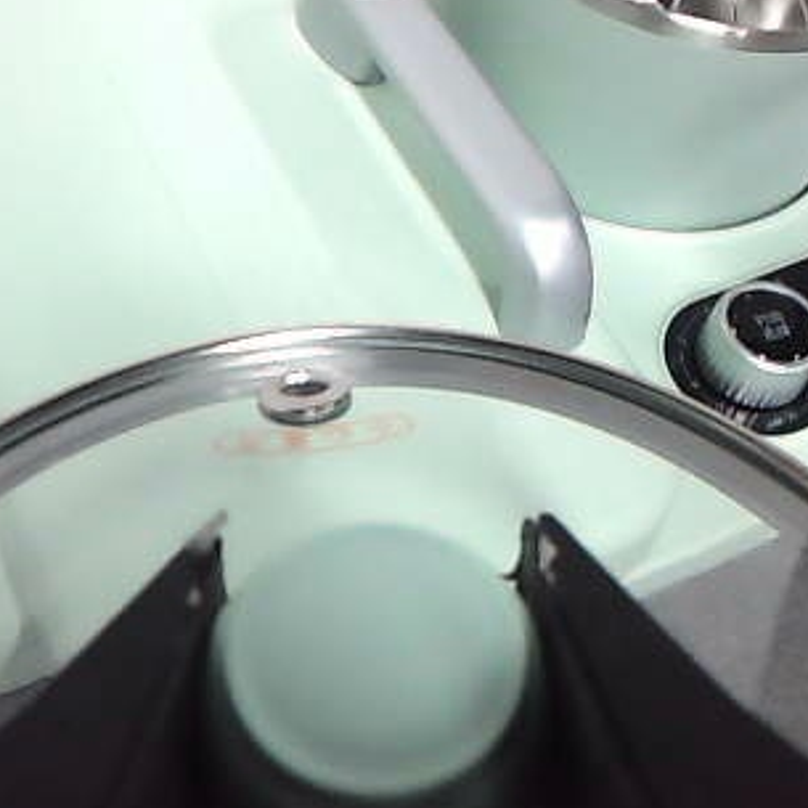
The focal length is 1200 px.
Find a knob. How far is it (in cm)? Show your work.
Position in the image: (764, 329)
Edges: (732, 401), (788, 289)
Span in pixels = sqrt((788 - 732)^2 + (401 - 289)^2) = 125 px
True span: about 3.8 cm
Depth = focal length * true span / span in pixels = 1200 * 3.8 / 125 = 36.5 cm
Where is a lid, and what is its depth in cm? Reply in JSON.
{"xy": [276, 441], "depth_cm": 18.4}
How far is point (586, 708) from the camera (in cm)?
8.4
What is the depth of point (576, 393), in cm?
18.7
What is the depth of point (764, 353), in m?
0.348
